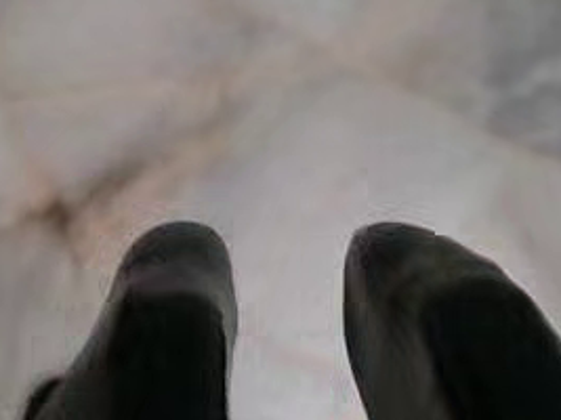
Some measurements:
(1) At what distance from the camera does point (240,118) appear?
Solution: 67.6 centimeters.
(2) Along the viewing direction, how far away is point (17,78)?
Solution: 65.4 centimeters.
(3) Need depth of point (402,175) from the camera.
Solution: 68.9 centimeters.
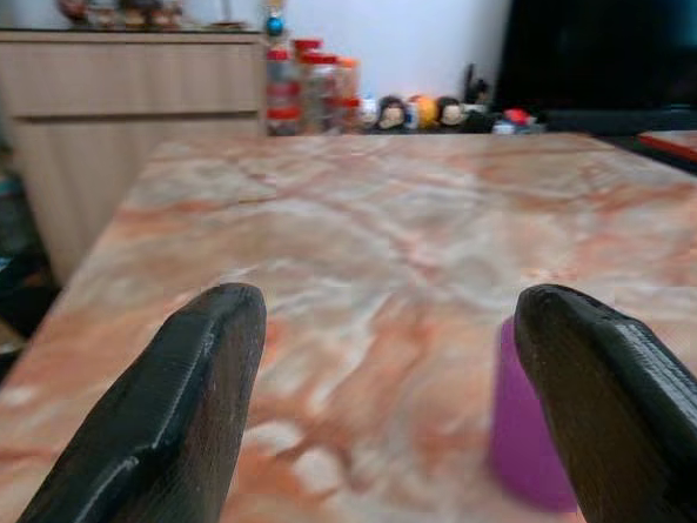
(4) At what distance from the camera does point (602,165) appear?
Solution: 82.6 centimeters.
(5) Along the viewing direction, how far away is point (64,359)?
Solution: 33.1 centimeters.
(6) Need depth of point (592,390) from the camera.
Solution: 7.2 centimeters.
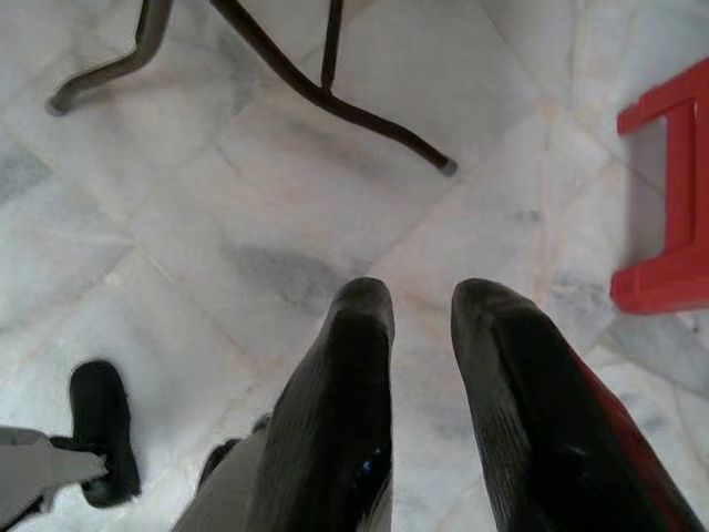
(7) At what distance from the camera does point (444,214) appear?
Solution: 70.3 centimeters.
(8) Along the viewing direction, how far away is the floor at pixel (223,222)?
Solution: 68.2 centimeters.
(9) Need depth of point (562,229) from the camera.
Solution: 70.8 centimeters.
